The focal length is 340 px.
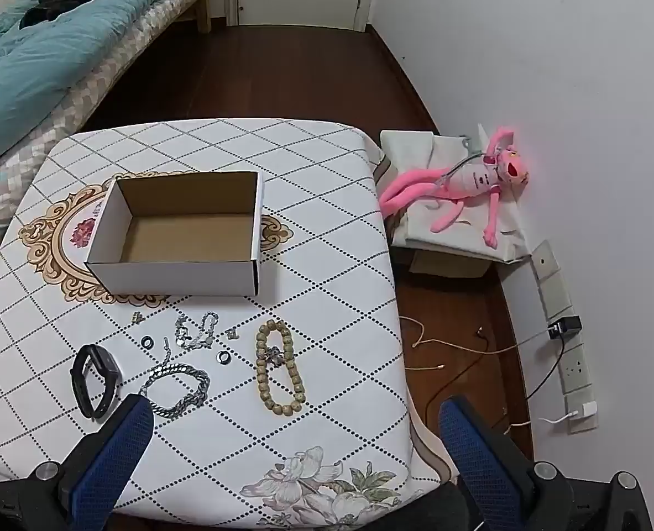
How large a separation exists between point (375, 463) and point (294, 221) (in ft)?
0.95

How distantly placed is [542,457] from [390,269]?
66.3 cm

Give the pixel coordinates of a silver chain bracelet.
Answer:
(179, 391)

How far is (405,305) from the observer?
884 mm

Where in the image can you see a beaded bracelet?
(279, 366)

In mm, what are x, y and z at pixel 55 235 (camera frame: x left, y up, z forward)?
(373, 53, 361)

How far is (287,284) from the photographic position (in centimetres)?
37.3

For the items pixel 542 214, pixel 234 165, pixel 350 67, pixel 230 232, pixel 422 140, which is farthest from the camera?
pixel 350 67

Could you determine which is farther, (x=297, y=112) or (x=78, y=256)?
(x=297, y=112)

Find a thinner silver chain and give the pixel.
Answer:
(198, 332)

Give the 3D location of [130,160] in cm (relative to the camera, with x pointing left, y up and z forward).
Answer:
(29.8, 17.1, 44.7)

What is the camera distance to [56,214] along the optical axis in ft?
1.25

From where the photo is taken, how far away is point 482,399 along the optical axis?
775 mm

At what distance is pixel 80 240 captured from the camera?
1.191 ft

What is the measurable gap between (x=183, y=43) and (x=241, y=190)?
1.95 m

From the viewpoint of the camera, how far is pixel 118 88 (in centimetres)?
130.7

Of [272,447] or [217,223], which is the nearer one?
[272,447]

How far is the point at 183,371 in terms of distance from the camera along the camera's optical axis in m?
0.30

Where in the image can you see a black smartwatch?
(95, 378)

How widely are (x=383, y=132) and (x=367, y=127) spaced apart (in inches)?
15.29

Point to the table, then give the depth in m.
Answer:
(343, 311), 0.366 m

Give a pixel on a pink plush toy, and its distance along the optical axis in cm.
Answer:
(475, 184), 80.1 cm

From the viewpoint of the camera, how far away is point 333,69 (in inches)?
61.73
